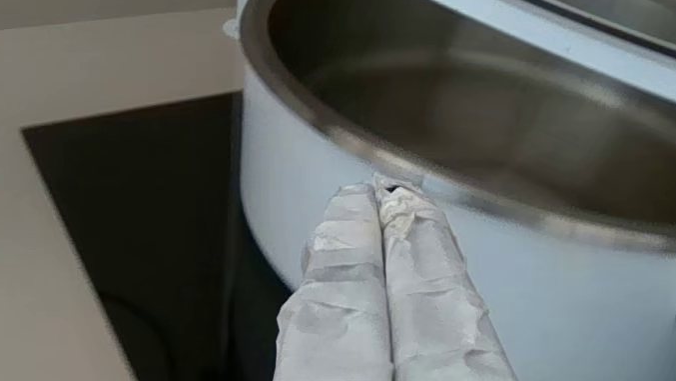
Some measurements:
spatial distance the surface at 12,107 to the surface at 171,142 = 117 millimetres
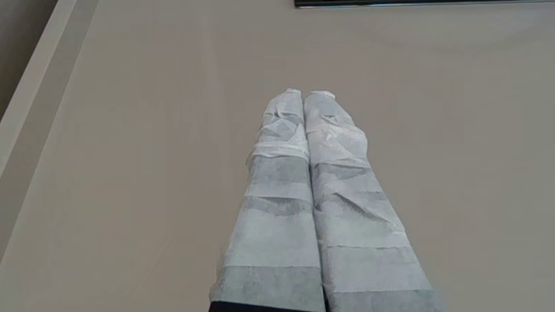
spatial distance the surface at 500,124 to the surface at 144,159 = 241 millimetres
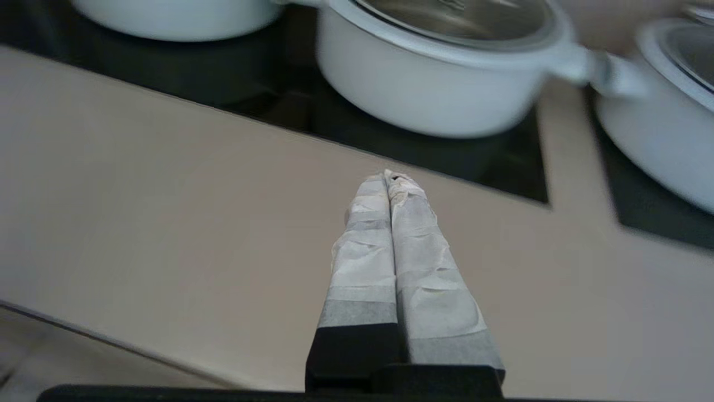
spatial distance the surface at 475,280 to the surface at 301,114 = 270 millimetres
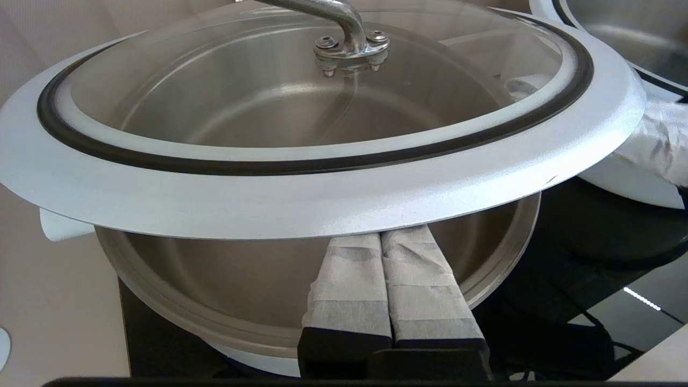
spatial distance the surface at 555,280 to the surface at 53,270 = 456 millimetres
